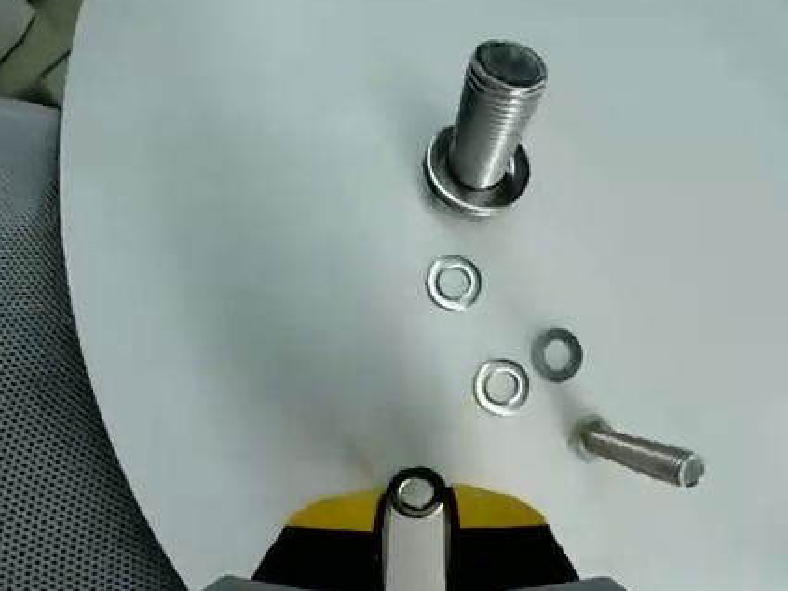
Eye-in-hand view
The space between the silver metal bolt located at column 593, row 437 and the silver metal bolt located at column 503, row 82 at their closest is 8.6 cm.
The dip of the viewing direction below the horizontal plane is 79 degrees.
